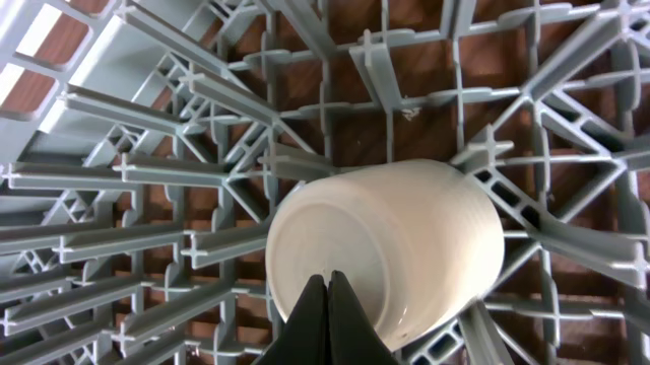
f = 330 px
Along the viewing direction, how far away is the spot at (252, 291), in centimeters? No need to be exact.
about 21 centimeters
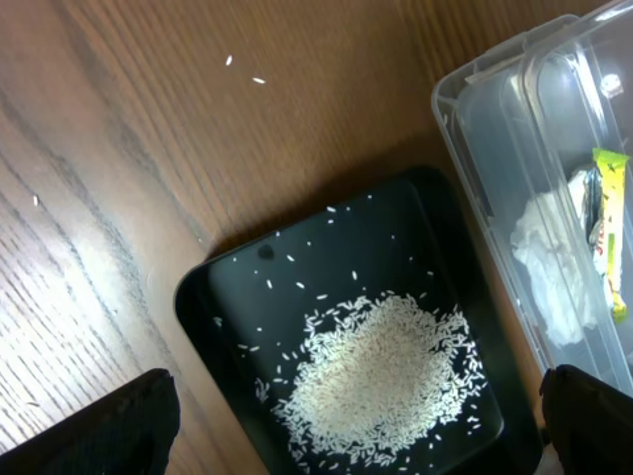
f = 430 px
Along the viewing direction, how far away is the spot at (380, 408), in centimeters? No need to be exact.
about 33 centimeters
